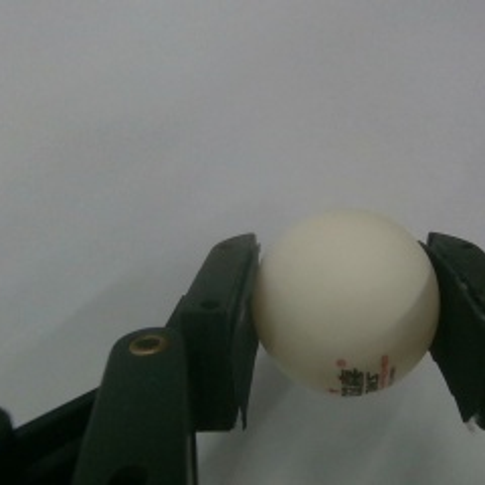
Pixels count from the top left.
> Give me the width of the white ball, please. [millimeters] Answer in a sentence.
That'd be about 33 mm.
